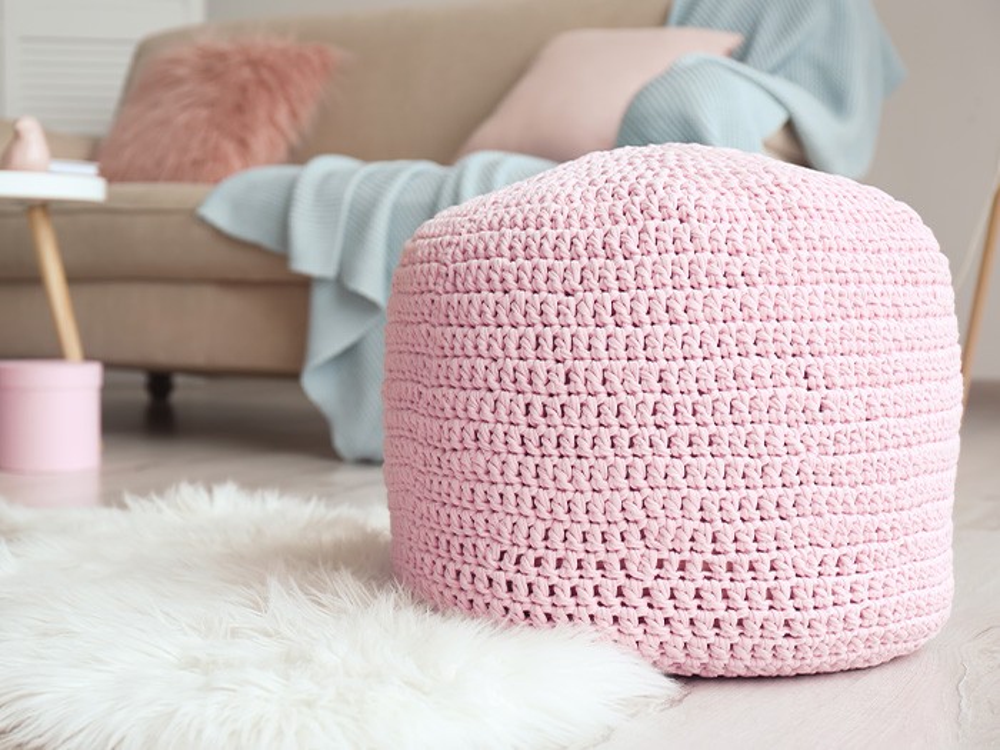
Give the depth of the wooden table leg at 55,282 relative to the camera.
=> 9.4 feet
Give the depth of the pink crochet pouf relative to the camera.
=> 5.7 feet
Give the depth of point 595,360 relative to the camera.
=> 5.8 feet
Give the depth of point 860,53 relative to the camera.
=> 10.2 feet
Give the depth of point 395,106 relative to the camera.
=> 11.7 feet
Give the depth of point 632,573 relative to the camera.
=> 5.8 feet
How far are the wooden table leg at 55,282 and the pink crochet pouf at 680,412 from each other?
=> 4.5 feet
